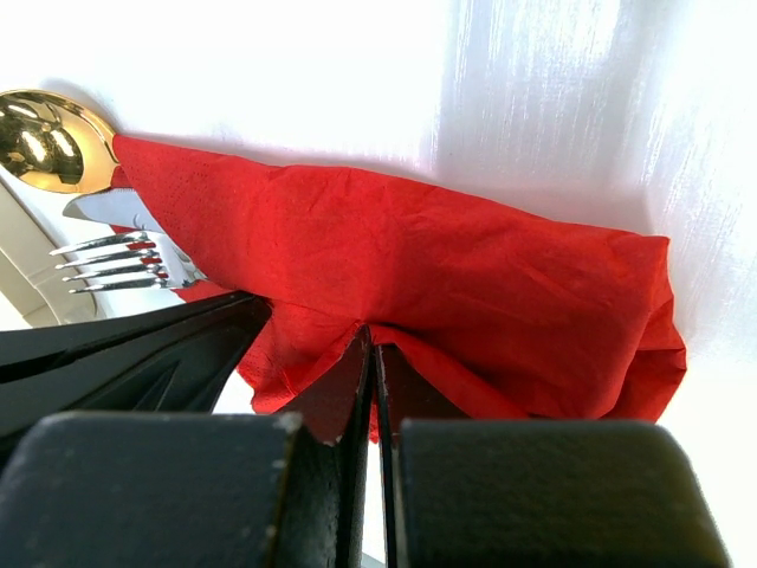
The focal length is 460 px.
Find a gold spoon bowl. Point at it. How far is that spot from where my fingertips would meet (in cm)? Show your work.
Where the fingertips would meet: at (371, 339), depth ~ 14.9 cm
Gold spoon bowl: at (56, 144), depth ~ 16.0 cm
Ahead = object depth - fingertip depth = 16.0 - 14.9 = 1.1 cm
Right of the fingertips ~ -11.0 cm
Down from the fingertips ~ -6.6 cm
Total distance = sqrt(ahead**2 + right**2 + down**2) = sqrt(1.1**2 + (-11.0)**2 + (-6.6)**2) = 12.9 cm
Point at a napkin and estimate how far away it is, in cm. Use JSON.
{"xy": [526, 314], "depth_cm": 10.7}
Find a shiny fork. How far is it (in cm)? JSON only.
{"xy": [167, 266], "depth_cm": 18.7}
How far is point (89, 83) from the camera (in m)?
0.163
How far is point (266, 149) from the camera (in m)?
0.140
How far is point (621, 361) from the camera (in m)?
0.100
